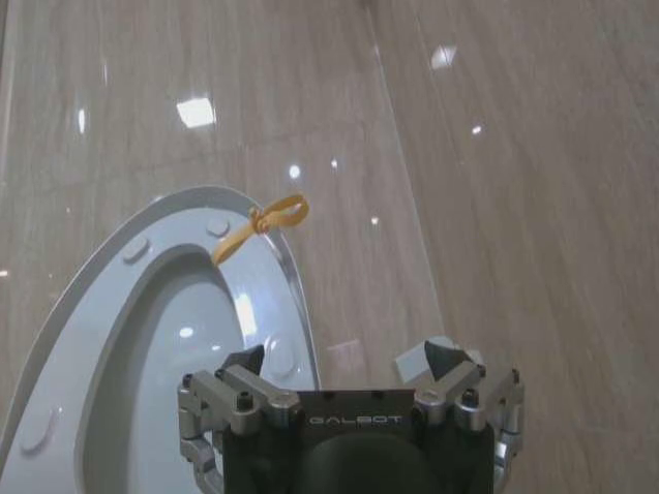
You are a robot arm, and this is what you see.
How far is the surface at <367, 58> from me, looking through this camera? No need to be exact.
~35 in

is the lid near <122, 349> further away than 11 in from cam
Yes

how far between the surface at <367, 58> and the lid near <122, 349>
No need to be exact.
~30 in

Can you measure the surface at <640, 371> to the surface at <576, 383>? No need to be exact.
~3 in

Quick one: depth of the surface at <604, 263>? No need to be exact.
~11 in

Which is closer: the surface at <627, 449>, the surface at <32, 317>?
The surface at <627, 449>

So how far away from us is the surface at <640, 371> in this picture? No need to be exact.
~10 in

